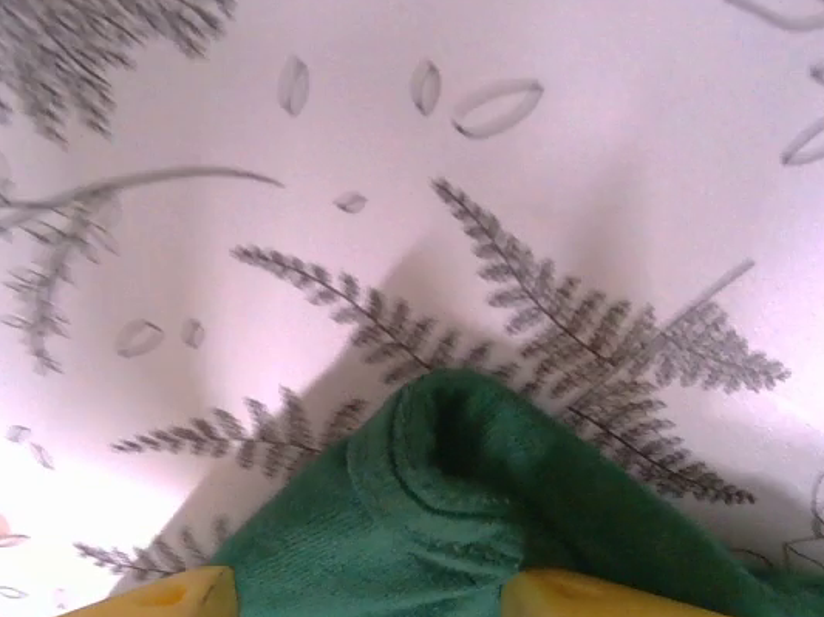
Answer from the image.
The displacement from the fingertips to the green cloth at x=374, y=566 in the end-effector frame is 0.0 centimeters to the right, 0.7 centimeters up and 0.2 centimeters back.
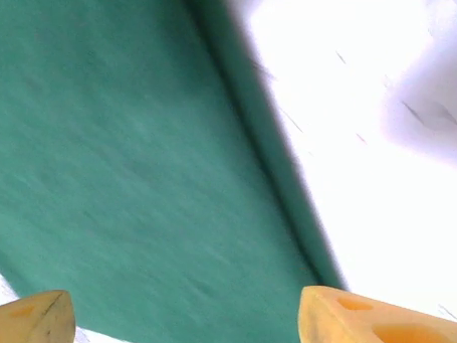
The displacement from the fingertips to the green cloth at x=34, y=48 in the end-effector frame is 6.0 centimeters to the left, 4.4 centimeters up and 9.2 centimeters forward.
